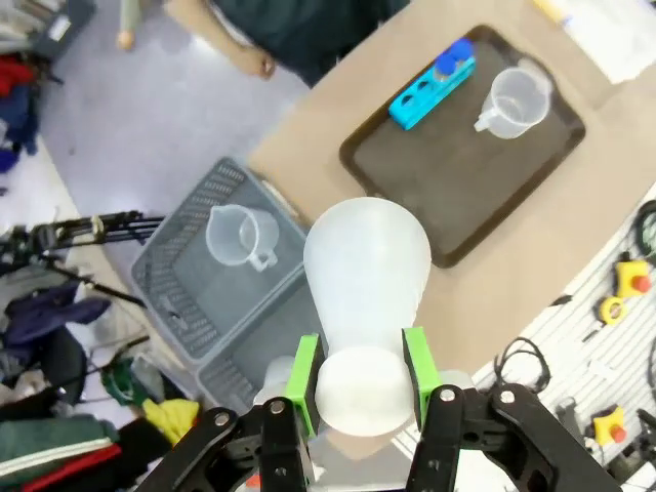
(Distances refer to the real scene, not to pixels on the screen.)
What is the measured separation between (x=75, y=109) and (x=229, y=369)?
87.90 inches

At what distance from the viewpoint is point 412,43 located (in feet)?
2.028

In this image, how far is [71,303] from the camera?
1.583 meters

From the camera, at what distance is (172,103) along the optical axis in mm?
1736

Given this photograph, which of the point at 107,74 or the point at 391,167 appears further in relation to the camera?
the point at 107,74

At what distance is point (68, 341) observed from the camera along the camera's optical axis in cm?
145.0

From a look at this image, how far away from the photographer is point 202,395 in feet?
5.635

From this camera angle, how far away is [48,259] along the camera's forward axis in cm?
95.7

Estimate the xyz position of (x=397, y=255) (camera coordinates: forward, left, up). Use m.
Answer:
(0.200, -0.036, -0.002)

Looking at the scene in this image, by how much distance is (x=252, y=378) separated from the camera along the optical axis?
0.720 meters

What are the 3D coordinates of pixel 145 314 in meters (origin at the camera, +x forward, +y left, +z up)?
(1.815, 0.995, -0.335)

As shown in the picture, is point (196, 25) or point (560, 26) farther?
point (196, 25)

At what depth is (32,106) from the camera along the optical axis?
195.6cm

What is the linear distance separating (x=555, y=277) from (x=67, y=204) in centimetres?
250.4

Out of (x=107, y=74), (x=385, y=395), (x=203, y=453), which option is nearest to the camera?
(x=203, y=453)

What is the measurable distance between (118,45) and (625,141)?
2520 mm

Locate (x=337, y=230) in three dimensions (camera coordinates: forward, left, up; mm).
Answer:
(213, -4, 12)

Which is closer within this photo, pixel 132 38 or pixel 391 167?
pixel 391 167

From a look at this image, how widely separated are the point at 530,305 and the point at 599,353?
12.59 inches

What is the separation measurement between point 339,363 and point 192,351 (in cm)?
57.3

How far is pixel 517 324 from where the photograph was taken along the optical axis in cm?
61.6

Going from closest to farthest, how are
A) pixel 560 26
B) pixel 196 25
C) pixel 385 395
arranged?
1. pixel 385 395
2. pixel 560 26
3. pixel 196 25

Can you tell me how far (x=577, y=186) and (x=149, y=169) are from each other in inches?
74.64
